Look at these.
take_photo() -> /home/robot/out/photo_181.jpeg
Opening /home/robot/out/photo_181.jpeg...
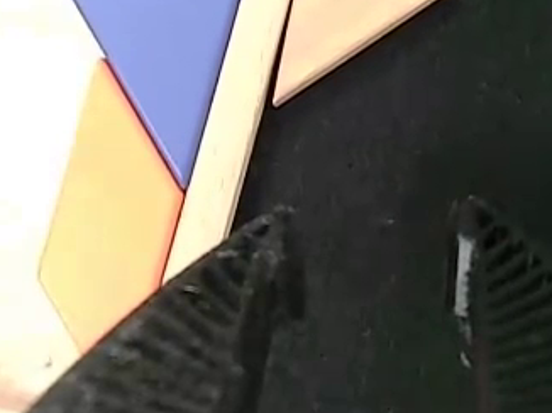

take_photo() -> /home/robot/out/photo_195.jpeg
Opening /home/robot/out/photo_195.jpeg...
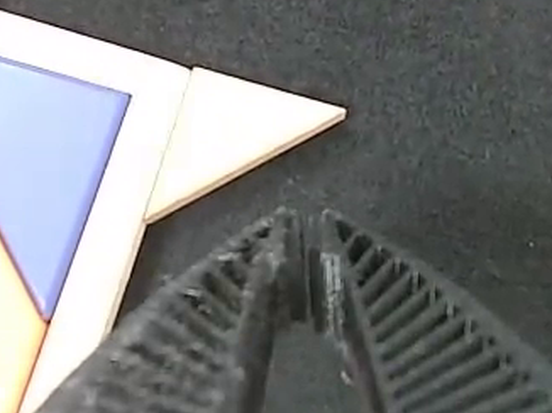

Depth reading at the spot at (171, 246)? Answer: 6.7 inches
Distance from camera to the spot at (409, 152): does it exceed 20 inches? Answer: no
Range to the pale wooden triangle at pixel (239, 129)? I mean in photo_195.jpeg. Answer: 6.6 inches
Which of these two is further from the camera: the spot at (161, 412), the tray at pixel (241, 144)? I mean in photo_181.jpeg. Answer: the tray at pixel (241, 144)
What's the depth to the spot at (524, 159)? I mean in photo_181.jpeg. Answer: 6.8 inches
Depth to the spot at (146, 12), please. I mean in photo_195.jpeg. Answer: 7.0 inches
